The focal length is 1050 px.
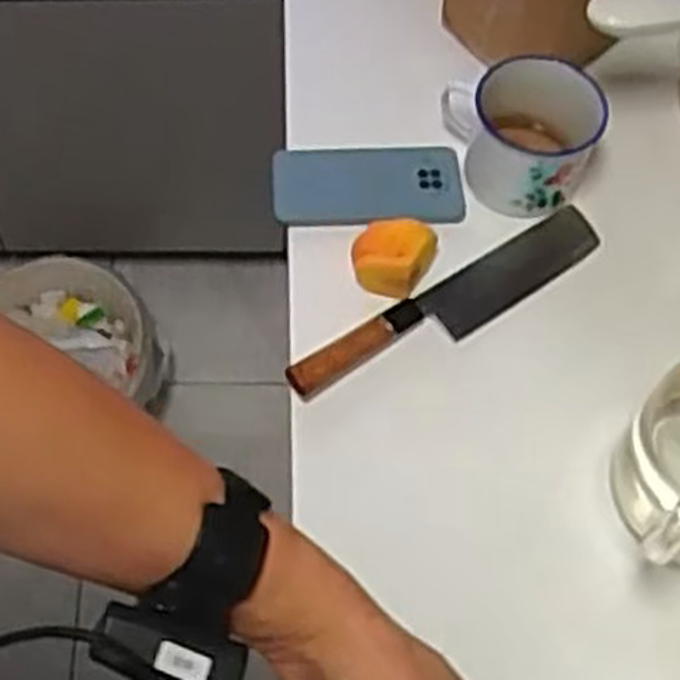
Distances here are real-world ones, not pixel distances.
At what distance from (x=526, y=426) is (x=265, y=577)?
37.4cm

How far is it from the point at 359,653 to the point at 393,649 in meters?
0.016

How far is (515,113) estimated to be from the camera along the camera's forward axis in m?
0.946

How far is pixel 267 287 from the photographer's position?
5.724ft

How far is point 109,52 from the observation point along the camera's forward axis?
1.254 metres

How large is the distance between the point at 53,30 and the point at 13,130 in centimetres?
18.8

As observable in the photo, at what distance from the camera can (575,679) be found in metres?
0.804

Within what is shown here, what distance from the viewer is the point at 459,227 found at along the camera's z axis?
0.930m

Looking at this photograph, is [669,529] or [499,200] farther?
[499,200]

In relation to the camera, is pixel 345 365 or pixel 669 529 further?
pixel 345 365

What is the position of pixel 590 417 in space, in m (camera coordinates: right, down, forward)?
(0.189, 0.056, 0.846)

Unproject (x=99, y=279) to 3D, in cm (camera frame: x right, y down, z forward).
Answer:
(-34.2, -8.6, 146.4)

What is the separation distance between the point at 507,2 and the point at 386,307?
1.005 feet

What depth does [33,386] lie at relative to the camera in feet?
1.507

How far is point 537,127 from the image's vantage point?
943 millimetres

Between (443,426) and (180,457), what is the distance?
0.376 metres

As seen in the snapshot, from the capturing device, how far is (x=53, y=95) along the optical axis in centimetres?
131.2

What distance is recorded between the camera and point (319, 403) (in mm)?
855

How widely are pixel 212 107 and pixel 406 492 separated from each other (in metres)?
0.690

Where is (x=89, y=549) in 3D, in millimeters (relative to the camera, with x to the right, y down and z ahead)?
(-118, 97, 498)
